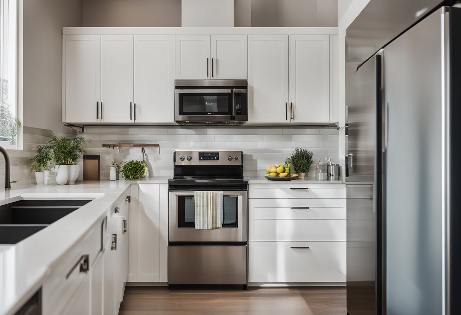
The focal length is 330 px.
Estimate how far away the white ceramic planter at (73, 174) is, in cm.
286.1
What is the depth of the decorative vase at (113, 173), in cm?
323.8
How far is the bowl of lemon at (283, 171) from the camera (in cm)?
306.6
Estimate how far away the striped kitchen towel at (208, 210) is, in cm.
280.9
